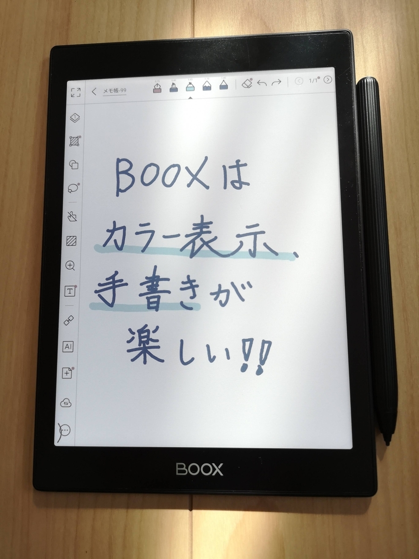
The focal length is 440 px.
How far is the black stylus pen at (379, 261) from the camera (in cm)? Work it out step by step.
Edges: (365, 77), (388, 446)
Physical size parallel to the image plane ~ 15.2 cm
Size in pixels = sqrt((388 - 365)**2 + (446 - 77)**2) = 370 px
Depth = focal length * physical size / size in pixels = 440 * 15.2 / 370 = 18.1 cm
